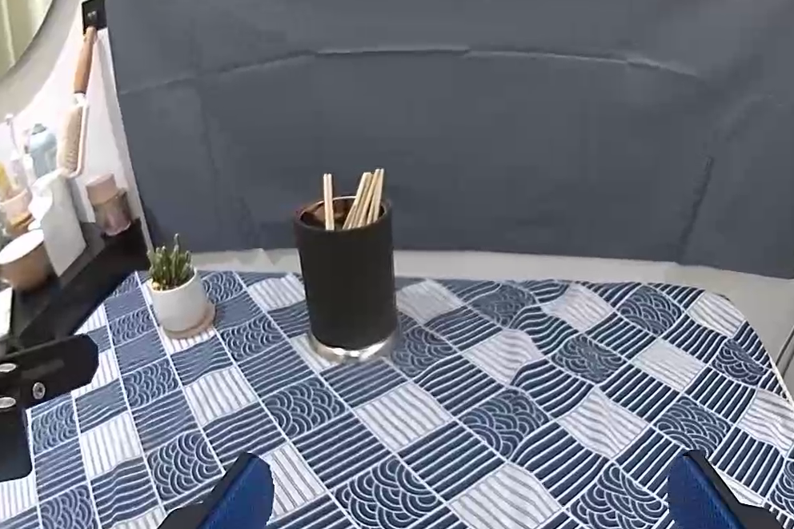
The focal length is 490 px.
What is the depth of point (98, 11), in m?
0.52
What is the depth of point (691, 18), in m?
0.52
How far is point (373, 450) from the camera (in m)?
0.45
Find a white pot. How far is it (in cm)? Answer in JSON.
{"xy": [182, 309], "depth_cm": 56.0}
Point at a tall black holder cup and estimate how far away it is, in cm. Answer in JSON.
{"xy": [346, 269], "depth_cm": 49.9}
